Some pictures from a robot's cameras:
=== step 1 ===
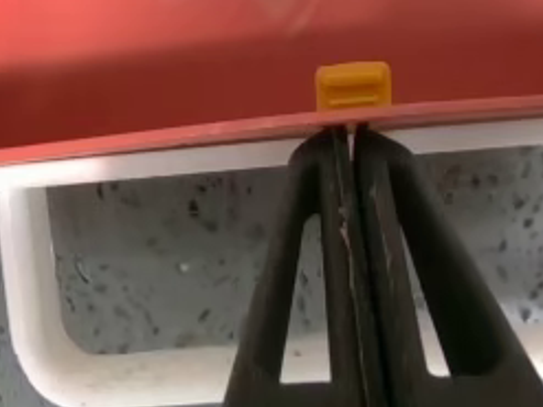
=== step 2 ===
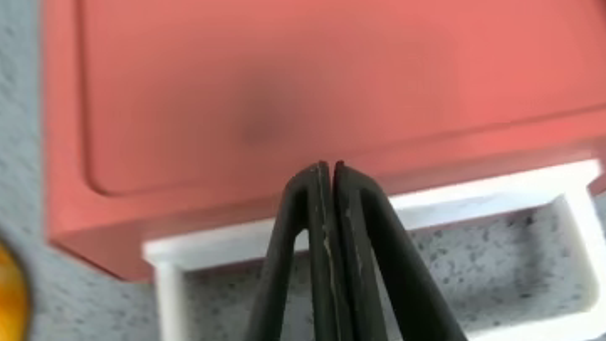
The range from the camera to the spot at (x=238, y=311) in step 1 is 7.1 inches.
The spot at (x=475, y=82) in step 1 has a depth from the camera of 6.4 inches.
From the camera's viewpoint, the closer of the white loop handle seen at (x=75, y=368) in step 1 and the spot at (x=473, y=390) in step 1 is the spot at (x=473, y=390) in step 1.
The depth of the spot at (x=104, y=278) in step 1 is 7.1 inches.
